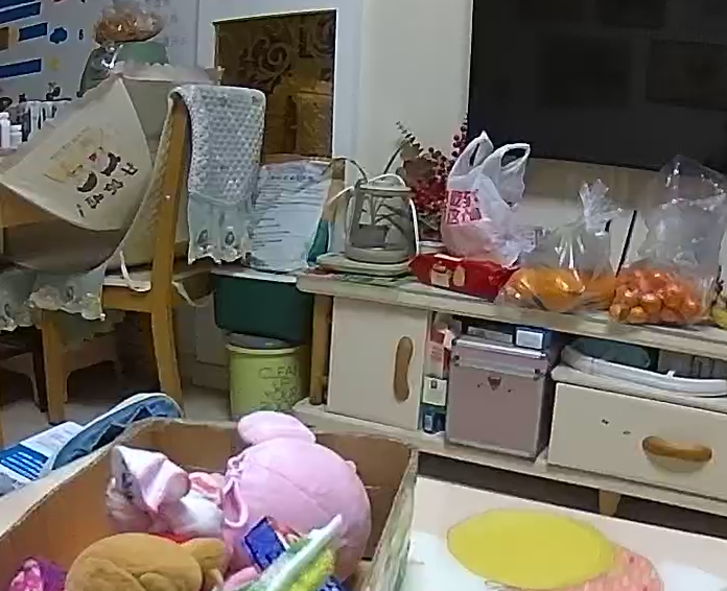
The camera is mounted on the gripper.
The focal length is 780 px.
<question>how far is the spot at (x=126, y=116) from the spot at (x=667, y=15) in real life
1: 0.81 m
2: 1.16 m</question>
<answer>2</answer>
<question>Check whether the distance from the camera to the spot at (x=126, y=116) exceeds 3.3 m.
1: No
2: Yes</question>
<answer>1</answer>
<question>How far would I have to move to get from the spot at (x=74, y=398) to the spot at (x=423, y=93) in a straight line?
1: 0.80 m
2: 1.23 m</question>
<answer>2</answer>
